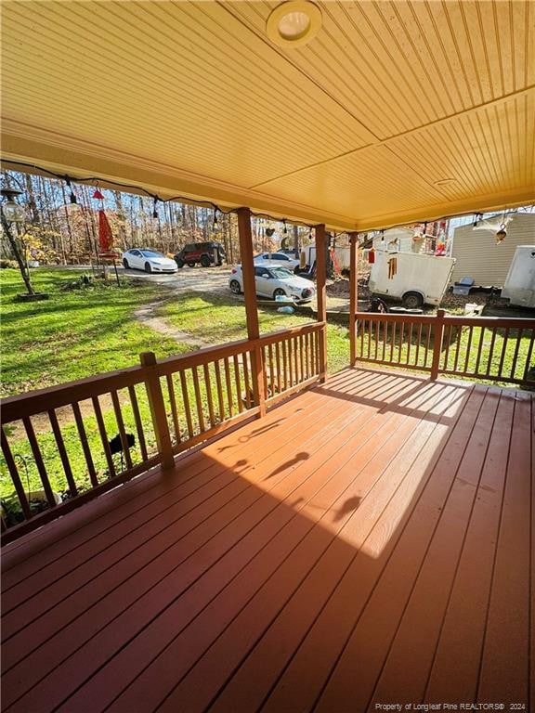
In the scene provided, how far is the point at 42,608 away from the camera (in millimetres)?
1477

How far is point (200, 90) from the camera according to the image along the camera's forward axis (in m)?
1.31

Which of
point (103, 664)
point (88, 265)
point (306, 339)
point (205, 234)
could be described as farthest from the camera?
point (205, 234)

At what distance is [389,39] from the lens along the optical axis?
1.07 meters

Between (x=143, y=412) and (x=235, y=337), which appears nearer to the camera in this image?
(x=143, y=412)

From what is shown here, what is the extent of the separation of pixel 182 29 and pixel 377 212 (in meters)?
3.37

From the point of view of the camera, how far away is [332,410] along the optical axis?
11.5 feet

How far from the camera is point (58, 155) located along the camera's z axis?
5.72 feet

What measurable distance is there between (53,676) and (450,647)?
169 centimetres

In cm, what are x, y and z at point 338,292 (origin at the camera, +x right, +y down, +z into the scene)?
(295, -265, 1208)

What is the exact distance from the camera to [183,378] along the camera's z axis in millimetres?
2582

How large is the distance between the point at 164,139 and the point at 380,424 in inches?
121

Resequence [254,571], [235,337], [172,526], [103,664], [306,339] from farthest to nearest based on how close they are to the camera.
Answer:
[235,337], [306,339], [172,526], [254,571], [103,664]

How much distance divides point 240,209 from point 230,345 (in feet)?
4.56

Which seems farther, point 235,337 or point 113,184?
point 235,337

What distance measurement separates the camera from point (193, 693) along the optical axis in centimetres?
114

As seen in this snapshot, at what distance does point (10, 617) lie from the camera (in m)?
1.43

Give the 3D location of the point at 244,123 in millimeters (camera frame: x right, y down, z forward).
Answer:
(-126, -1288, 1608)

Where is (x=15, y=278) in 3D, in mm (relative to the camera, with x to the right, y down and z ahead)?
(-8653, -2693, 9969)

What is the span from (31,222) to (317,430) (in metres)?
11.4

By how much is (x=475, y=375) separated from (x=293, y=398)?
98.6 inches

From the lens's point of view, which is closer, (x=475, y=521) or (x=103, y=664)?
(x=103, y=664)

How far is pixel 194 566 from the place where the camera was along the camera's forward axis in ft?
5.47
